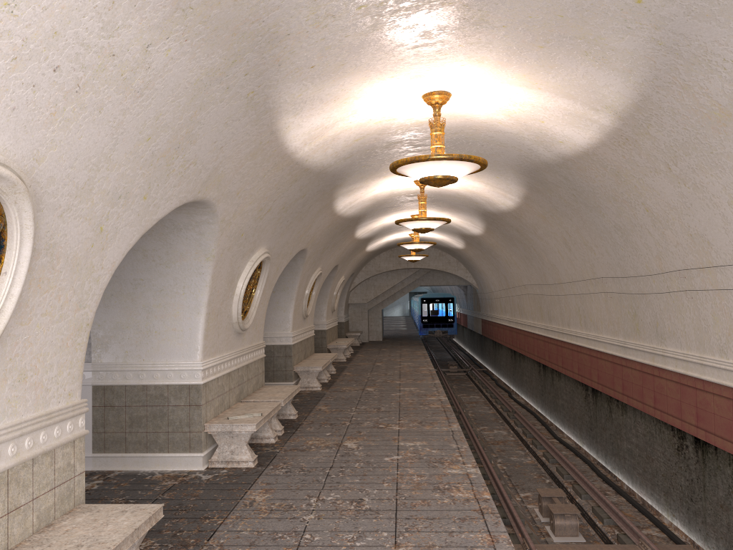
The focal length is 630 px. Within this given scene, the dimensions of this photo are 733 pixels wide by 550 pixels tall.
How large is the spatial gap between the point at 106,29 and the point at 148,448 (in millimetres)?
5393

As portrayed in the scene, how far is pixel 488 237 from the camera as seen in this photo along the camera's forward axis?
52.9 feet

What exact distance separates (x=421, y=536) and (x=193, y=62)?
3922mm

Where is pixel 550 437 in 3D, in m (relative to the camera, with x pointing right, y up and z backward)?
(3.79, -3.35, -13.11)

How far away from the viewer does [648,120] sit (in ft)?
18.2

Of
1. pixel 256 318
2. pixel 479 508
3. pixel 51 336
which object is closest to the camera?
pixel 51 336

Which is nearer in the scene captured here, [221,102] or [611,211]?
[221,102]

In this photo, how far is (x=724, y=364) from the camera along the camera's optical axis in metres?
6.43

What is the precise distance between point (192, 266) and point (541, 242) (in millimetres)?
7351

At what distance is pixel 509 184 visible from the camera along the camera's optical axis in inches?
401

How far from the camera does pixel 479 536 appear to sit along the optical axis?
508cm

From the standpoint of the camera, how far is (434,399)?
11.8 m

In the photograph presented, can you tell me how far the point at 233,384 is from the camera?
864 cm

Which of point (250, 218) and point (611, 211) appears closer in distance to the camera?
point (250, 218)

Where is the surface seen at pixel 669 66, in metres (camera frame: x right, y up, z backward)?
(2.21, 1.52, -4.63)

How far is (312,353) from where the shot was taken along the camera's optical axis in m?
16.2

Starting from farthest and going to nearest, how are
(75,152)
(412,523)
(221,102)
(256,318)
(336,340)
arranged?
(336,340), (256,318), (412,523), (221,102), (75,152)

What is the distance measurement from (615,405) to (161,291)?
7202 millimetres

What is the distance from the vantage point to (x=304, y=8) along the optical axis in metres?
4.09

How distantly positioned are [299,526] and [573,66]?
4.51 meters

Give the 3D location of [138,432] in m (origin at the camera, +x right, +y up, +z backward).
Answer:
(-2.62, -1.81, -7.29)

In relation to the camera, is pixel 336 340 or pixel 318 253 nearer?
pixel 318 253

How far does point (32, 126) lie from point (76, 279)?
4.47ft
